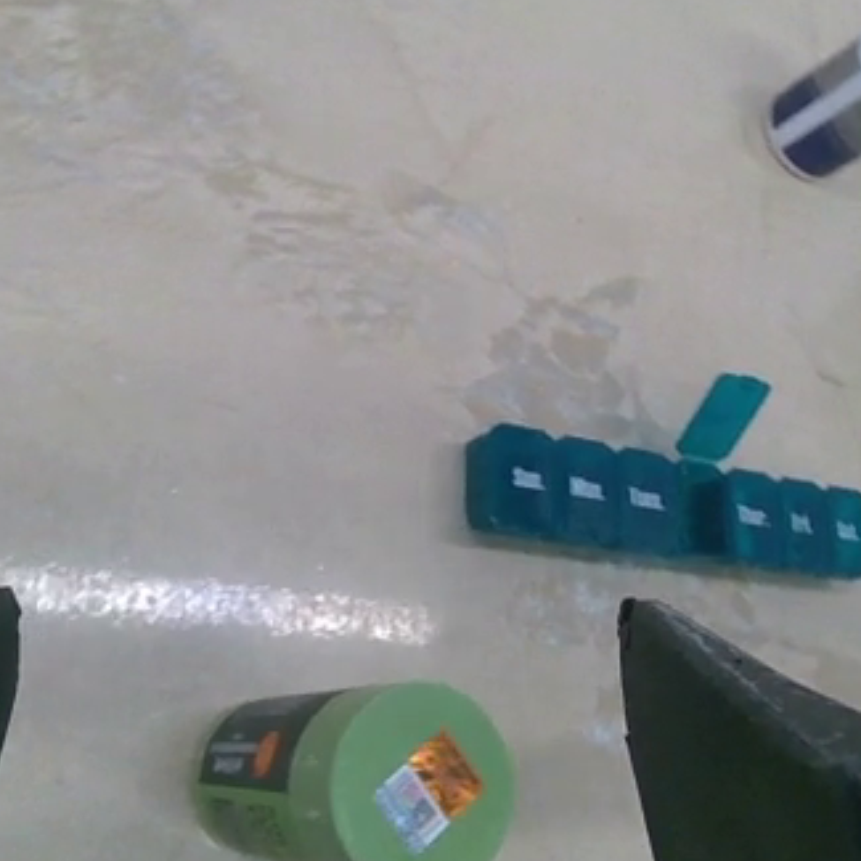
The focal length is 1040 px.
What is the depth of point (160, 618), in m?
0.33
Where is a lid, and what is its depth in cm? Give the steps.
Position in the image: (735, 398)
Endpoints: (696, 459), (749, 377)
Apparent size = sqrt((749 - 696)^2 + (459 - 377)^2) = 98 px
Real size: about 3.9 cm
Distance = focal length * real size / apparent size = 1040 * 3.9 / 98 = 41.4 cm
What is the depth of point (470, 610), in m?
0.38
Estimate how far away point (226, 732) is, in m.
0.31
